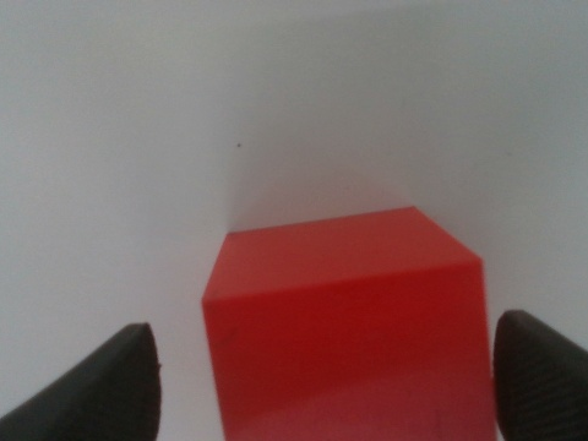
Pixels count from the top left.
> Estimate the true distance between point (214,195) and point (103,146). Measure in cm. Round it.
3 centimetres.
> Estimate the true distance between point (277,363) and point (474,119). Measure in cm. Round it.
9 centimetres.
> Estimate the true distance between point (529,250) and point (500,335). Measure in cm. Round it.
5 centimetres.
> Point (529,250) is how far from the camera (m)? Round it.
0.15 metres.
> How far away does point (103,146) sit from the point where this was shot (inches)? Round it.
6 inches.
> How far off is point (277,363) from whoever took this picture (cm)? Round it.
10 centimetres.
